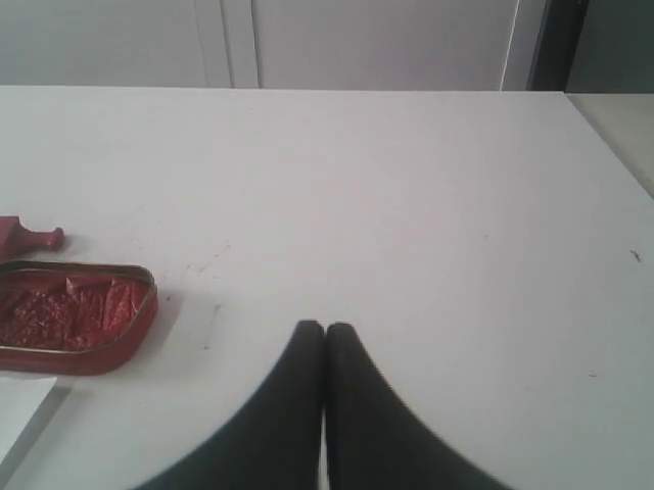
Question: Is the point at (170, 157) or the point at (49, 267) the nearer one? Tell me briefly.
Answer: The point at (49, 267) is in front.

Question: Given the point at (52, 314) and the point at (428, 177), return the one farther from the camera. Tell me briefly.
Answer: The point at (428, 177) is farther.

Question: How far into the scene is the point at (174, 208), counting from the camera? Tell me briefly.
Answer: That's 464 millimeters.

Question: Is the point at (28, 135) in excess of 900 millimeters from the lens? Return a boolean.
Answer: False

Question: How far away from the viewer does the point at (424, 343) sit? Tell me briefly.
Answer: Looks like 330 millimeters.

